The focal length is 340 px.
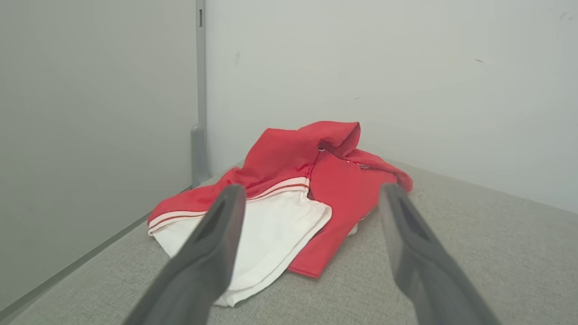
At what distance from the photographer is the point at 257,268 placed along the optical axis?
295 mm

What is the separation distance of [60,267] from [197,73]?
1.685 ft

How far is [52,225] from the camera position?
65.6 centimetres

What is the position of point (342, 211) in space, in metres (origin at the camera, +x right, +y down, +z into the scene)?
(0.052, 0.048, 0.325)

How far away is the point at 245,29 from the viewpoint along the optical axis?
790mm

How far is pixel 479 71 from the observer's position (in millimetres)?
583

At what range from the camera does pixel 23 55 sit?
52.8cm

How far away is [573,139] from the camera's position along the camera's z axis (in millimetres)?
540

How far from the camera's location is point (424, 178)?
48.2 cm

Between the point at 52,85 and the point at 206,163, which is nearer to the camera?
the point at 52,85

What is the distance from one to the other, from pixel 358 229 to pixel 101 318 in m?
0.24

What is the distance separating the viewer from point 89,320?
0.27 meters

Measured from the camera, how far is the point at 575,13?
0.49m

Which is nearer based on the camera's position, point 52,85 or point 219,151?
point 52,85

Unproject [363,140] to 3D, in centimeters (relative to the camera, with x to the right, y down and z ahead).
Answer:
(16.4, -4.9, 74.0)

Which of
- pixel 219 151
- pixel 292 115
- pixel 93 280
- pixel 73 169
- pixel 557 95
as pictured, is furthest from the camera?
pixel 219 151

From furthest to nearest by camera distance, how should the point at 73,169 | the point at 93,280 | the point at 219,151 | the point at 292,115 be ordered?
1. the point at 219,151
2. the point at 292,115
3. the point at 73,169
4. the point at 93,280

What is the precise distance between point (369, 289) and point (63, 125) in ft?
1.94

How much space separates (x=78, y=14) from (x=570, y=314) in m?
0.76

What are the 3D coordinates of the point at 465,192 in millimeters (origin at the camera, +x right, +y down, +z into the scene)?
(245, 41, 448)

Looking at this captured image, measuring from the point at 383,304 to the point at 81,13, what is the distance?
2.085 ft

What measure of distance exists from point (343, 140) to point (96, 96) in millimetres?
500

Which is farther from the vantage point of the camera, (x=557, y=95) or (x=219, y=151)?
(x=219, y=151)
